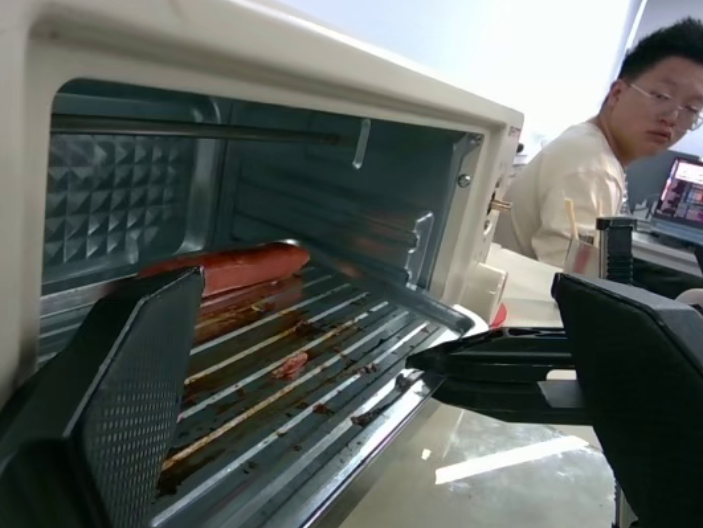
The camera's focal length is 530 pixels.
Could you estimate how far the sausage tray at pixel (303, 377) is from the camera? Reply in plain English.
I'd say 23.7cm.
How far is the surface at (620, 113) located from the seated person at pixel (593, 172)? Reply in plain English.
Around 15.7cm.
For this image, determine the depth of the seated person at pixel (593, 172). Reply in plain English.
Looks like 106.0cm.
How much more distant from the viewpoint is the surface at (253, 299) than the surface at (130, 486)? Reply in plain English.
The gap is 24.1cm.
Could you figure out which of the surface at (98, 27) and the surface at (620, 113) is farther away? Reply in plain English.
Looks like the surface at (620, 113).
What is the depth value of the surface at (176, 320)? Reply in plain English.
Roughly 8.7cm from the viewpoint.
